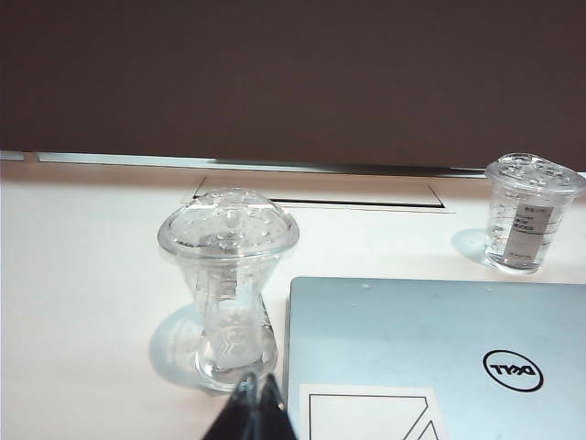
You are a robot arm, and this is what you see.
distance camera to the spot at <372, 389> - 0.282 metres
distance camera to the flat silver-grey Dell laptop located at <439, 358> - 0.310 metres
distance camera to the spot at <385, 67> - 0.650 metres
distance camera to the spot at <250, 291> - 0.263 metres
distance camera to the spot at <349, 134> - 0.706 metres
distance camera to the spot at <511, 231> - 0.441 metres
